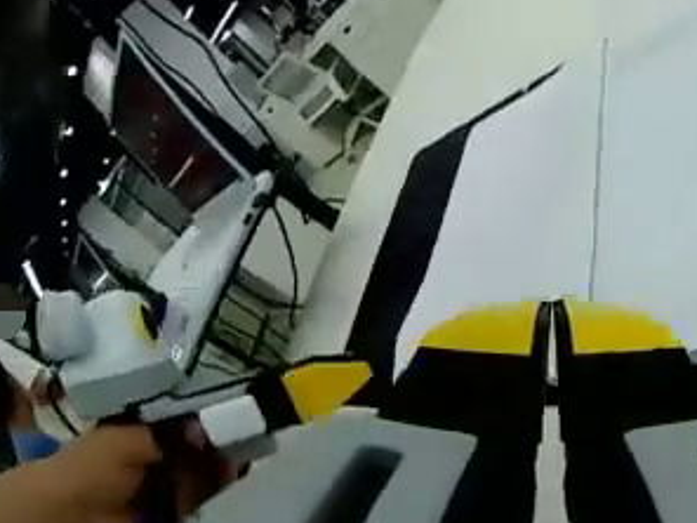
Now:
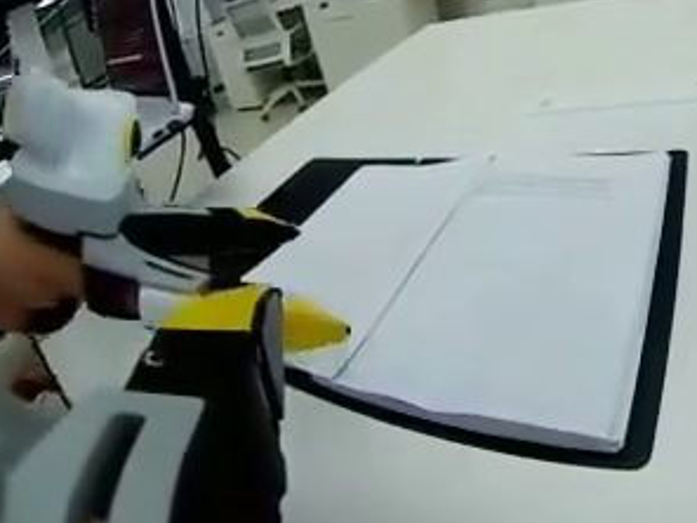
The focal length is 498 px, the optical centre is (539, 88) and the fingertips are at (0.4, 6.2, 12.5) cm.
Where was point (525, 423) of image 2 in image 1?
out of view
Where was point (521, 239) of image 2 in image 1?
[695, 91]
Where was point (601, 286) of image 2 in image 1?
out of view
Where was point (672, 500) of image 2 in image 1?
out of view
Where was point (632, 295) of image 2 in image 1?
out of view
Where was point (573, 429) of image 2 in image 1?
out of view
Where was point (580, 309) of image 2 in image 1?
out of view
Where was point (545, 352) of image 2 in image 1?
out of view
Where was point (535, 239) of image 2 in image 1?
out of view
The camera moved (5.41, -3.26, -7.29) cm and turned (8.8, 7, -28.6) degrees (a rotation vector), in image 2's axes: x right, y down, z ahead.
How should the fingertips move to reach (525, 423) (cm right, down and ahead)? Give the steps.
In image 1: out of view, so can't triangulate
Depth by eye ≈ 22.3 cm
Right of the camera ≈ -0.8 cm
Down from the camera ≈ 17.9 cm
Offset = (right, down, depth) - fingertips = (-0.8, 17.9, 22.3) - (0.4, 6.2, 12.5) = (-1.2, 11.7, 9.8) cm
Would closing now pinch that exact spot? no
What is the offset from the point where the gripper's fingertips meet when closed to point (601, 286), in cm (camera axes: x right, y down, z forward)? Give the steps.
In image 1: out of view, so can't triangulate
Depth by eye ≈ 31.5 cm
Right of the camera ≈ 4.2 cm
Down from the camera ≈ 13.3 cm
Offset = (right, down, depth) - fingertips = (4.2, 13.3, 31.5) - (0.4, 6.2, 12.5) = (3.8, 7.1, 19.0) cm
Would closing now pinch that exact spot? no
